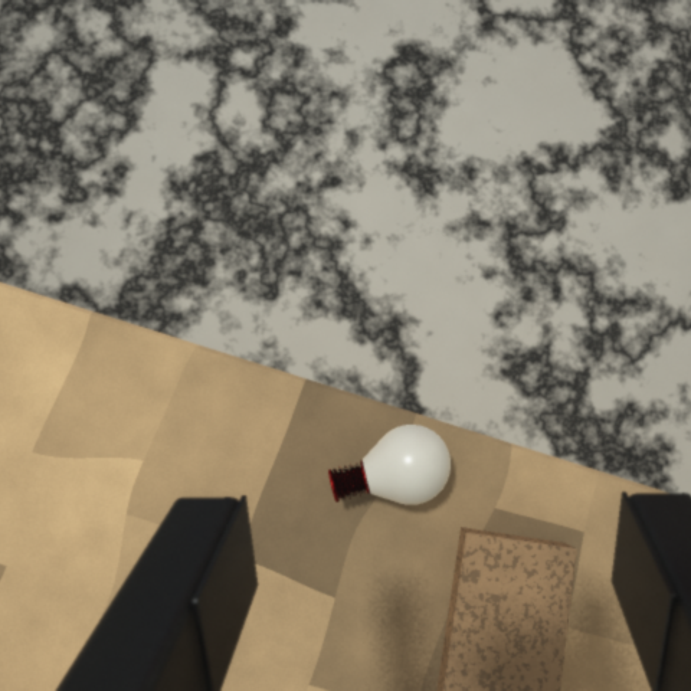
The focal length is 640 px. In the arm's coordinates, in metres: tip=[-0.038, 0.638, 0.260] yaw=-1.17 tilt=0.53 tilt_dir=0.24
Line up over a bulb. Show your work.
Bulb: pixel (398, 468)
Spot straight below the gripper: (400, 485)
Gap right in the picture ≈ -0.001 m
Gap up in the picture ≈ 0.008 m
Picture right, in the arm's axes = (cos(yaw), sin(yaw)) = (cos(-1.17), sin(-1.17)) = (0.390, -0.921)
Picture up, in the arm's axes = (-sin(yaw), cos(yaw)) = (0.921, 0.390)
Move = gap right × picture right + gap up × picture up = -0.001 × (0.390, -0.921) + 0.008 × (0.921, 0.390) = (0.007, 0.004) m
New position = tip + move = (-0.038, 0.638) + (0.007, 0.004) = (-0.031, 0.642) m
Length of the move = √(0.007² + 0.004²) = 0.008 m
Lined up before moving (within 0.02 m)? 0.008 < 0.02, so yes
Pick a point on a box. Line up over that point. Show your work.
Box: pixel (507, 613)
Spot straight below the gripper: (400, 485)
Gap right in the picture ≈ 0.052 m
Gap up in the picture ≈ -0.061 m
Picture right, in the arm's axes = (cos(yaw), sin(yaw)) = (cos(-1.17), sin(-1.17)) = (0.390, -0.921)
Picture up, in the arm's axes = (-sin(yaw), cos(yaw)) = (0.921, 0.390)
Move = gap right × picture right + gap up × picture up = 0.052 × (0.390, -0.921) + (-0.061) × (0.921, 0.390) = (-0.036, -0.072) m
New position = tip + move = (-0.038, 0.638) + (-0.036, -0.072) = (-0.074, 0.566) m
Length of the move = √((-0.036)² + (-0.072)²) = 0.080 m
Lined up before moving (within 0.02 m)? 0.080 ≥ 0.02, so no
